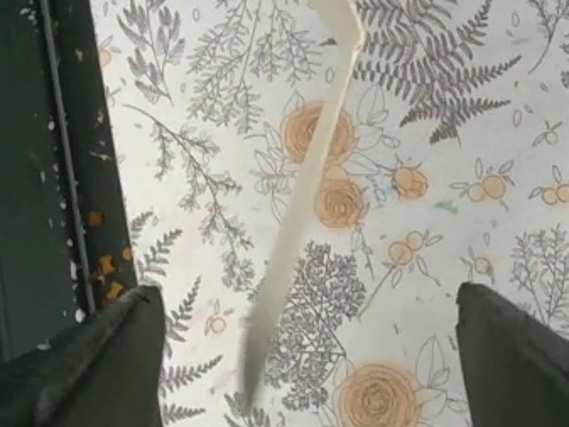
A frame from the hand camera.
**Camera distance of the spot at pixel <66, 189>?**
0.418 m

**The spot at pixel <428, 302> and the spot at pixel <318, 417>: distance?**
0.080 m

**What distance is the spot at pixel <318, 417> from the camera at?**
0.364 m

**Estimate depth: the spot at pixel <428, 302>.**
0.372 m

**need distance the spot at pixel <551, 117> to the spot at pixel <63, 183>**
0.273 m

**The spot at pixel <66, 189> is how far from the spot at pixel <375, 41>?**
0.195 m

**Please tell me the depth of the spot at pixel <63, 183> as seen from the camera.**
0.418 m

